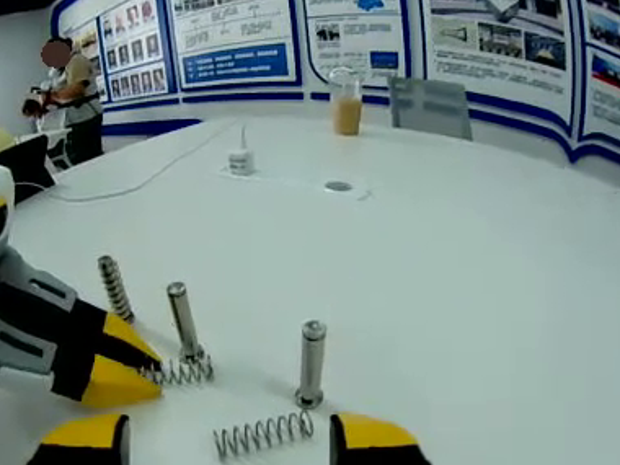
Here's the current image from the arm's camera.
What is the direct line distance between the spot at (477,426) and the spot at (451,330) (centimetres)? Roughly is fine. Digits only. Answer: 9
Give me the depth of the spot at (451,330). Give it in centimetres. Roughly is fine. Digits only. Answer: 24
distance from camera to the spot at (154,46) (centimetres)? Roughly is fine. Digits only. Answer: 260
At what distance from the camera does the spot at (407,110) appear (centimetres)? Roughly is fine. Digits only. Answer: 158
How far would I have to move to get from the spot at (54,33) to the spot at (239,105) in a straight line (centimetres)? Roughly is fine. Digits only. Answer: 329
How far is the spot at (239,105) from where the picture was taken (centimetres)? Roughly is fine. Digits only. Answer: 257
